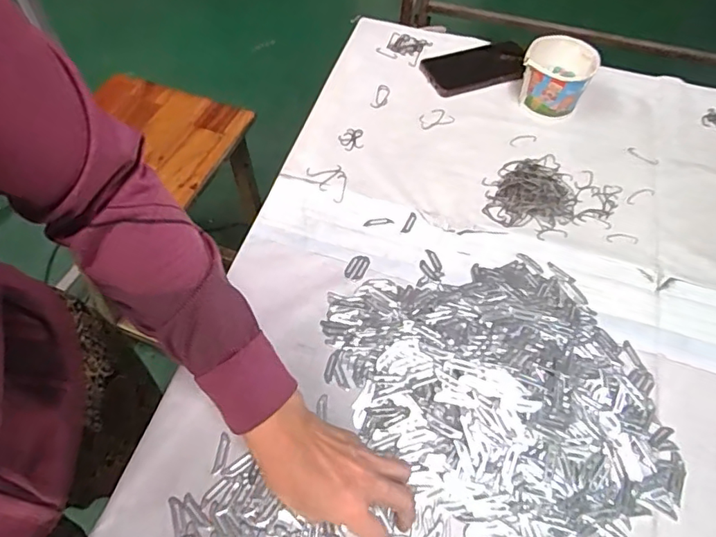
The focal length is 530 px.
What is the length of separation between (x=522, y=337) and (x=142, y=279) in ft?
1.180

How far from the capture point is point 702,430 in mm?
511

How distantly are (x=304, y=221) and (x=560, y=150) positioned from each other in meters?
0.363

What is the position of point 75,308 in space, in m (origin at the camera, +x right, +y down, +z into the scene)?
(-0.286, 0.040, 0.539)

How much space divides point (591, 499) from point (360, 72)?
63.0 cm

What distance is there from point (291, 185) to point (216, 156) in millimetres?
322

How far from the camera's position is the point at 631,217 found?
0.661 m

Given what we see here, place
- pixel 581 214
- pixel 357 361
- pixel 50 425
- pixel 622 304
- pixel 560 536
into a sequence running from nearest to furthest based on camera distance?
pixel 50 425
pixel 560 536
pixel 357 361
pixel 622 304
pixel 581 214

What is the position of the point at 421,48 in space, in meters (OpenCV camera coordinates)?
(0.099, -0.342, 0.827)

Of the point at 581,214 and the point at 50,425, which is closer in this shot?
the point at 50,425

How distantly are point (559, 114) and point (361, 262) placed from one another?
0.383m

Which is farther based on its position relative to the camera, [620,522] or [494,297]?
[494,297]

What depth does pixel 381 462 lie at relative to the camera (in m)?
0.409

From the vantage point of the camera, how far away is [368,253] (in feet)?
1.996

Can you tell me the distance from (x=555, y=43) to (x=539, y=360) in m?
0.475

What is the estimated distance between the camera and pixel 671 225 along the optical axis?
0.659m

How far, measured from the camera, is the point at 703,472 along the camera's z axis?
0.491 meters

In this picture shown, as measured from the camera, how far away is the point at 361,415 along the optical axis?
1.632 ft

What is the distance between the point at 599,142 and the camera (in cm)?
73.1

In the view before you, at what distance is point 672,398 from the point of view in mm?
528

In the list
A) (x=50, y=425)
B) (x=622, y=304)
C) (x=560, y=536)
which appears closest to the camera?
(x=50, y=425)

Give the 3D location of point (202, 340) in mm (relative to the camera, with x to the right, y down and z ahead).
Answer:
(-102, 48, 350)

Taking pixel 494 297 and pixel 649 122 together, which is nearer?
pixel 494 297
